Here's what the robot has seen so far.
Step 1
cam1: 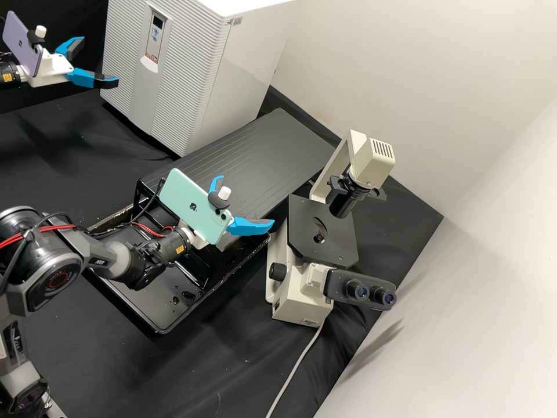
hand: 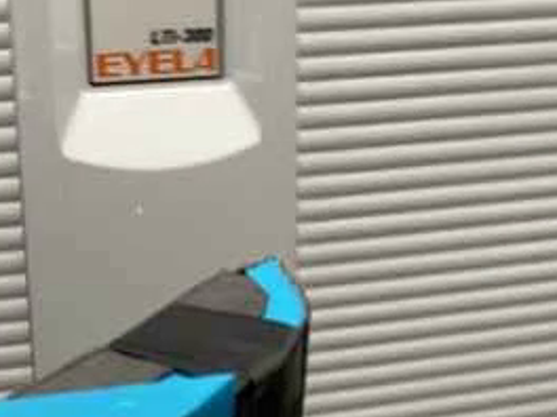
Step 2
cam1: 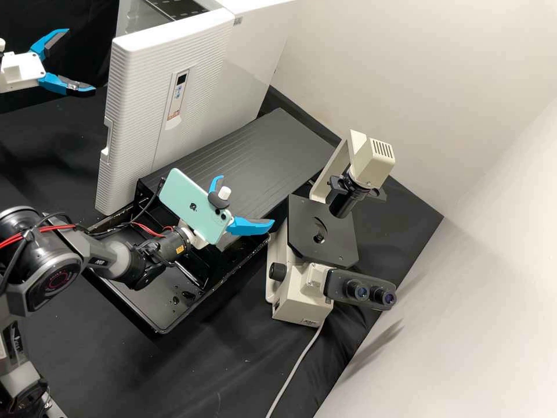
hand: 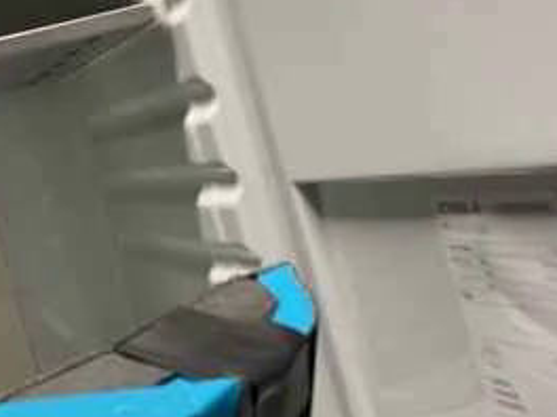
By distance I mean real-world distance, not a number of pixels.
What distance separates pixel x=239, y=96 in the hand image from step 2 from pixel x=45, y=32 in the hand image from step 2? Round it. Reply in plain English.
From pixel x=239, y=96 in the hand image from step 2 to pixel x=45, y=32 in the hand image from step 2 it is 9 centimeters.
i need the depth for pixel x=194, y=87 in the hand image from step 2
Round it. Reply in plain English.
Looking through the camera, pixel x=194, y=87 in the hand image from step 2 is about 40 centimeters away.
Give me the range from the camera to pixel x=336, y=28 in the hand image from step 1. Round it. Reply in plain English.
From where the picture was taken, pixel x=336, y=28 in the hand image from step 1 is about 28 centimeters away.
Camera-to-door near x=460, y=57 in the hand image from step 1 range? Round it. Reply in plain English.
From where the picture was taken, the door near x=460, y=57 in the hand image from step 1 is about 30 centimeters away.
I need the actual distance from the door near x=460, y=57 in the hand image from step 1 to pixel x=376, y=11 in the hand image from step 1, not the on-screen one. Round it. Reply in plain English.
The real-world distance between the door near x=460, y=57 in the hand image from step 1 and pixel x=376, y=11 in the hand image from step 1 is approximately 3 centimeters.
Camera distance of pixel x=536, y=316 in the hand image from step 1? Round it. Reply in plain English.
The estimated depth of pixel x=536, y=316 in the hand image from step 1 from the camera is 33 centimeters.
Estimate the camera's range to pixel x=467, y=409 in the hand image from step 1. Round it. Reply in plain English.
By my estimate, pixel x=467, y=409 in the hand image from step 1 is 33 centimeters from the camera.
